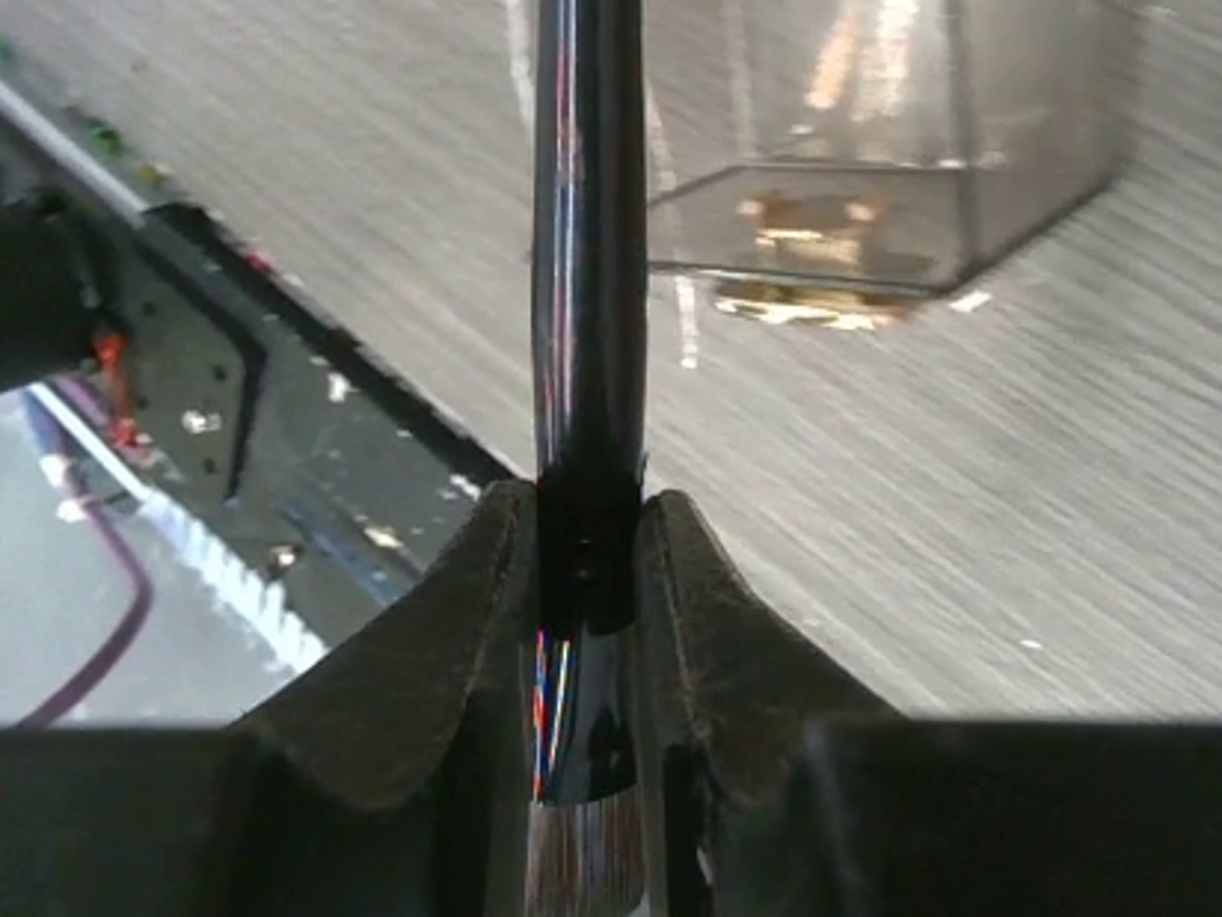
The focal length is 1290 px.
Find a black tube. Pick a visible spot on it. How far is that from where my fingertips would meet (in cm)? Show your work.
Where the fingertips would meet: at (584, 507), depth ≈ 14.9 cm
Black tube: at (585, 253), depth ≈ 13.0 cm
Ahead = object depth - fingertip depth = 13.0 - 14.9 = -1.9 cm
Right of the fingertips ≈ 0.1 cm
Down from the fingertips ≈ -2.8 cm
Distance = √(ahead² + right² + down²) = √((-1.9)² + 0.1² + (-2.8)²) = 3.4 cm
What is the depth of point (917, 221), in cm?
23.1
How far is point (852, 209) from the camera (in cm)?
21.4
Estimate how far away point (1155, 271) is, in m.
0.220
